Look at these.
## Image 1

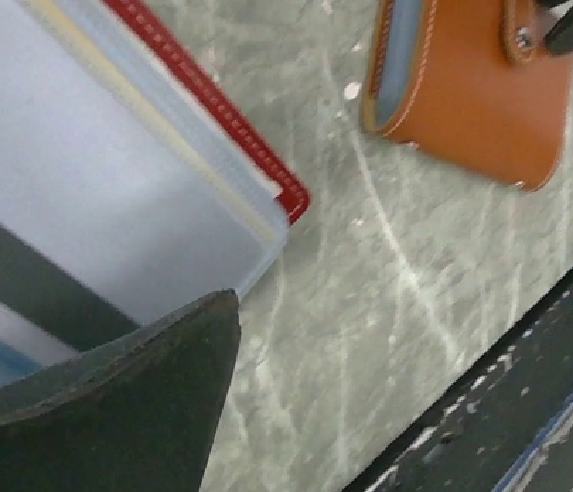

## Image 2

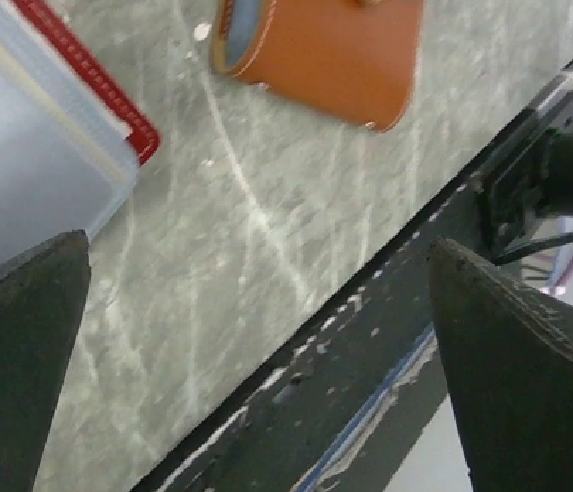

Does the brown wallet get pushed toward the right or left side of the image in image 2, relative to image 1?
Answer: Left
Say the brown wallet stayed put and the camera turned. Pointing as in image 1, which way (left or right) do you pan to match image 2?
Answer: Right
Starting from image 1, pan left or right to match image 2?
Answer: Right
